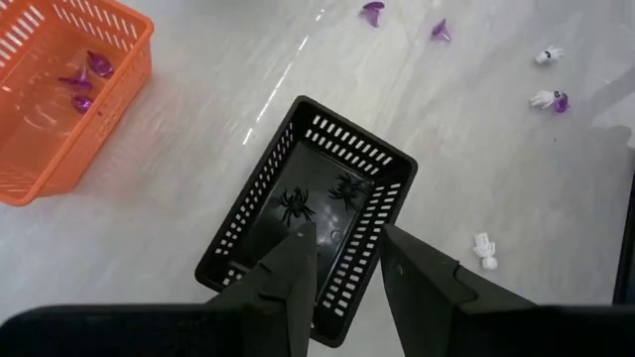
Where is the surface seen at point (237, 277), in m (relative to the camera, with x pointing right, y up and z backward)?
(-0.065, -0.075, -0.252)

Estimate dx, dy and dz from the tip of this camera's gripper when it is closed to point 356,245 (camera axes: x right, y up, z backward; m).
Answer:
(0.021, -0.034, -0.160)

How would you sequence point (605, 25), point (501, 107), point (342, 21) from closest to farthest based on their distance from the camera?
point (342, 21) < point (501, 107) < point (605, 25)

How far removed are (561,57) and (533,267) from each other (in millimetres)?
260

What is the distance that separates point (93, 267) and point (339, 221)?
20.0 cm

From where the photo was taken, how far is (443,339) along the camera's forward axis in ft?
0.21

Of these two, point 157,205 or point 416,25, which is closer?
point 157,205

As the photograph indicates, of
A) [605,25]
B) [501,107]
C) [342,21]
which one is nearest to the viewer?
[342,21]

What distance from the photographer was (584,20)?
1.345 ft

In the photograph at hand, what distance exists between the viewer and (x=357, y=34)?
33.4 centimetres

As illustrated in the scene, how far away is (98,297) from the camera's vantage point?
0.24 metres

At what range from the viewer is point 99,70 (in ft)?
0.87

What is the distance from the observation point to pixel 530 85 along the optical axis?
0.37 m

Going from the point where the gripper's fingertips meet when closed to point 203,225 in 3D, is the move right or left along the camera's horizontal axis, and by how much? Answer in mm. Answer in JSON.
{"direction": "left", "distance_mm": 107}

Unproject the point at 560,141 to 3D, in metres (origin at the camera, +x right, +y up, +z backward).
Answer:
(0.276, 0.046, -0.366)

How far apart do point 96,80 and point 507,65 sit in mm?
420

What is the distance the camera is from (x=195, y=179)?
273 mm

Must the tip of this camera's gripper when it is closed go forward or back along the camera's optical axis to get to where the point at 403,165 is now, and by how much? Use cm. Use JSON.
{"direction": "forward", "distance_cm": 15.3}

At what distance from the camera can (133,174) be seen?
264 mm

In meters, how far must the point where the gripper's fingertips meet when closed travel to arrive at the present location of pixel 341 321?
0.14

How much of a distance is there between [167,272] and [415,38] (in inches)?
13.19

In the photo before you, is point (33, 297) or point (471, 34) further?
point (471, 34)

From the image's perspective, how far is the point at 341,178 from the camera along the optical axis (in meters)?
0.30

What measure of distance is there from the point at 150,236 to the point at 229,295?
23.2cm

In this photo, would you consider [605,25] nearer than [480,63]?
No

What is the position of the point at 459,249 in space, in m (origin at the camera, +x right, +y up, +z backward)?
(0.137, -0.066, -0.314)
